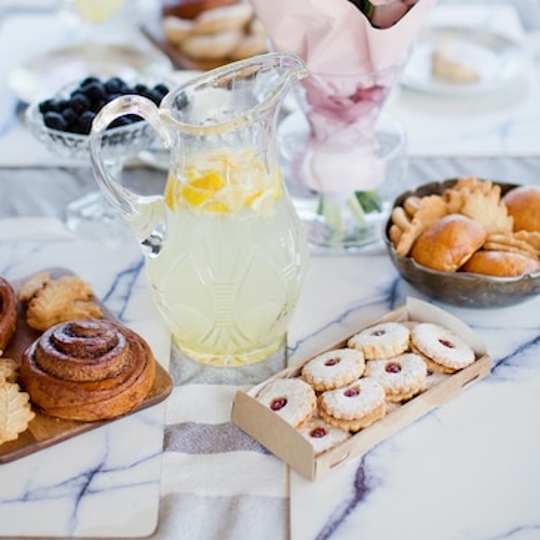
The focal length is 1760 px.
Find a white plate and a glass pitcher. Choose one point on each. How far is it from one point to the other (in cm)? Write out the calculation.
White plate: pixel (80, 67), depth: about 213.8 cm
Glass pitcher: pixel (218, 210), depth: about 150.9 cm
Offset across the image: about 22.3 cm
Depth offset = 213.8 - 150.9 = 62.9 cm
Straight-line distance = sqrt(offset across the image^2 + depth offset^2) = sqrt(22.3^2 + 62.9^2) = 66.7 cm
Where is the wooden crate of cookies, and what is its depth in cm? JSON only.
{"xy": [361, 389], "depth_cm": 146.4}
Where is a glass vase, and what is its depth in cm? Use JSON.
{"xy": [343, 159], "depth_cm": 171.4}
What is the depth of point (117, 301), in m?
1.662
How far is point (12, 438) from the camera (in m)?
1.459
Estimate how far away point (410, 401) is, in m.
1.473
